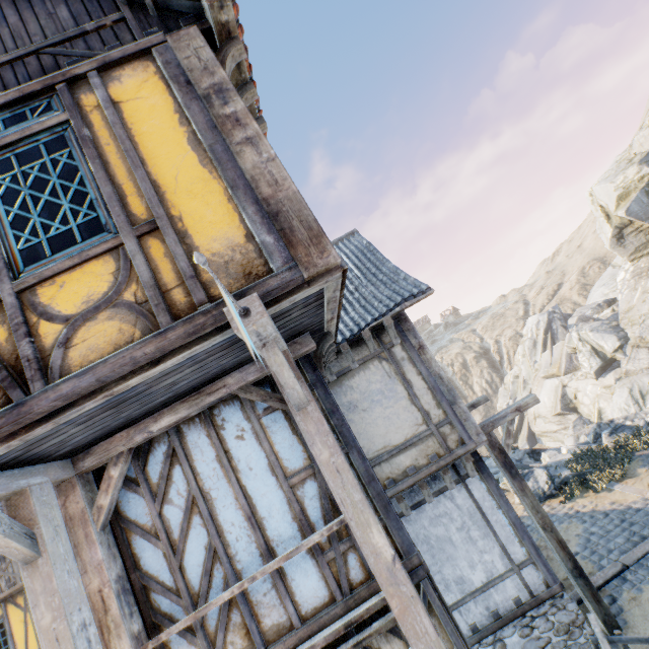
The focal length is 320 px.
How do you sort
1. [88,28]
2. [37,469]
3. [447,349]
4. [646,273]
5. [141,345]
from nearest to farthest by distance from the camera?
[141,345] → [37,469] → [88,28] → [646,273] → [447,349]

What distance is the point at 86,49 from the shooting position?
3402 millimetres

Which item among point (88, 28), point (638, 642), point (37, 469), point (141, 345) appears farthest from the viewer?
point (638, 642)

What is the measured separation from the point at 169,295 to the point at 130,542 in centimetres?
322

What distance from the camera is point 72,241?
2707 millimetres

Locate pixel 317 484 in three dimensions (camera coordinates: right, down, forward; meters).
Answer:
(-0.08, 1.95, 3.96)

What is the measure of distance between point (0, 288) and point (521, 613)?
9.06 metres

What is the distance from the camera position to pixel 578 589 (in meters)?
6.15

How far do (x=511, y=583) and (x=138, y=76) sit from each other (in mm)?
9576

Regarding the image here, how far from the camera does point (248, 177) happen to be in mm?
2863

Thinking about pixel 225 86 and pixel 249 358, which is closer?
pixel 225 86

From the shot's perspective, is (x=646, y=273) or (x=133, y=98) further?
(x=646, y=273)

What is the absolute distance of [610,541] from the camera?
780cm

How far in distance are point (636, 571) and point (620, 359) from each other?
29792mm

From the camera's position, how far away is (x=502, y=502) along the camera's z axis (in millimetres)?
6434

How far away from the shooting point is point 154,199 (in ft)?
9.07

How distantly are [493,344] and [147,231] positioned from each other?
198ft

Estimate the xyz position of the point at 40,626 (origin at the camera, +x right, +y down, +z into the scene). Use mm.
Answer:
(-2440, 2588, 2783)

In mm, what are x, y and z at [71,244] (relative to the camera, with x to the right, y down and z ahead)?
(-2105, -662, 2699)

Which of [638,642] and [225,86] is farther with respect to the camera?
[638,642]

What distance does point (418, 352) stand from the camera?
6.69 meters

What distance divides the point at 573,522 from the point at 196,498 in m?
10.5

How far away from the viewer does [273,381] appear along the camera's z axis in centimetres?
424
